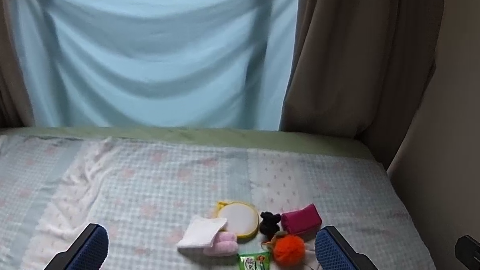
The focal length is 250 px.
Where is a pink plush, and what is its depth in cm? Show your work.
Position in the image: (224, 243)
Edge pixels: (220, 231), (220, 256)
Apparent size = 256 − 231 = 25 px
Physical size ≈ 5.5 cm
Distance = focal length × physical size / apparent size = 250 × 5.5 / 25 = 55.0 cm
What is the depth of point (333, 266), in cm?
9.2
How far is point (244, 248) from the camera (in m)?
0.55
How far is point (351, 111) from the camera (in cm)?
80.9
